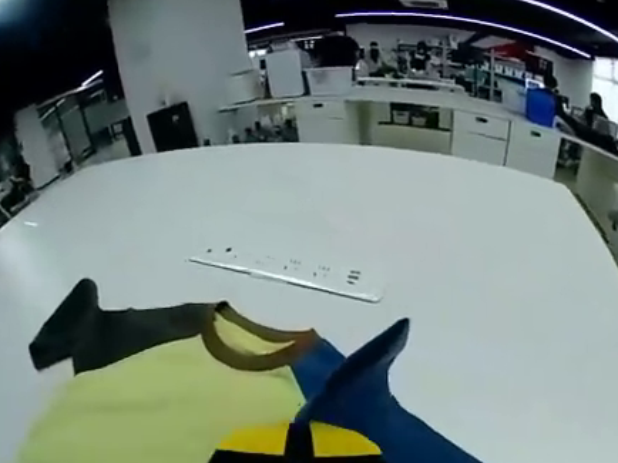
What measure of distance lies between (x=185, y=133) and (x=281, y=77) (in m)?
0.975

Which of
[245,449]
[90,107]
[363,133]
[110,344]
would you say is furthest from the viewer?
[90,107]

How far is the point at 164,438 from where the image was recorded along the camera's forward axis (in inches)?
7.77

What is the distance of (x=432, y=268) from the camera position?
373 mm

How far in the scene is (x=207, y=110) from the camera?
2.505 meters

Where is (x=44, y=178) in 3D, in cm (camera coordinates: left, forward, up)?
(493.0, 403.4, 129.7)

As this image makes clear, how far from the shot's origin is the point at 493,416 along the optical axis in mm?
195

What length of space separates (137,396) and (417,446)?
0.268m

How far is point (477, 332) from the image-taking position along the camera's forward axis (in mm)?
278

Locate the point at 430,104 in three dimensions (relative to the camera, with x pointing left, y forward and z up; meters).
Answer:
(-0.809, 1.782, 0.876)

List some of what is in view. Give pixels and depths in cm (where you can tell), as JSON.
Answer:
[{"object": "blue sleeve", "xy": [378, 408]}, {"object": "thin white strip", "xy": [285, 271], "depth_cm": 39.3}]

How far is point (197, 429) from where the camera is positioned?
206 mm

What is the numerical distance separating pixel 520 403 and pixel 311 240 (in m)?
0.350

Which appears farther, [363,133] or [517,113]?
[363,133]

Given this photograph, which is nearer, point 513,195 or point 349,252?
point 349,252

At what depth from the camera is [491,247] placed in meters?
0.401

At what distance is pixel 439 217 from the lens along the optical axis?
18.87 inches

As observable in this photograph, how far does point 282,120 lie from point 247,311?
8.798ft
